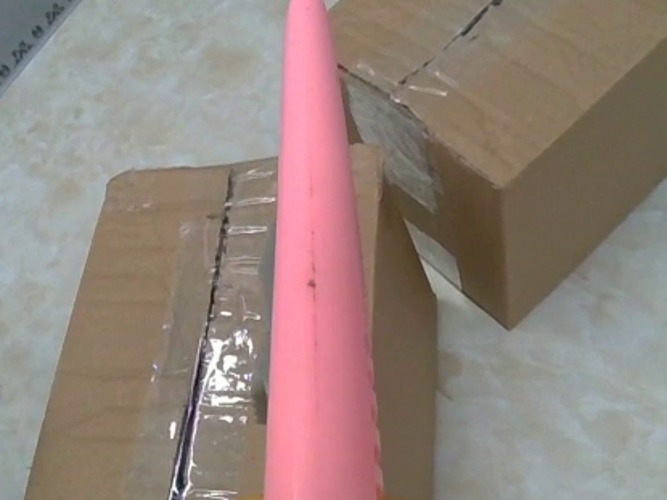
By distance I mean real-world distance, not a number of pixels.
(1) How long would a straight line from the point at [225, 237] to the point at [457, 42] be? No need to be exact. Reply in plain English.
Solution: Estimated: 5 inches.
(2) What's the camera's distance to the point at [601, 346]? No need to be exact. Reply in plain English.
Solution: It's about 15 inches away.
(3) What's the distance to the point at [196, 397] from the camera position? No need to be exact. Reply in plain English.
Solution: Close to 9 inches.
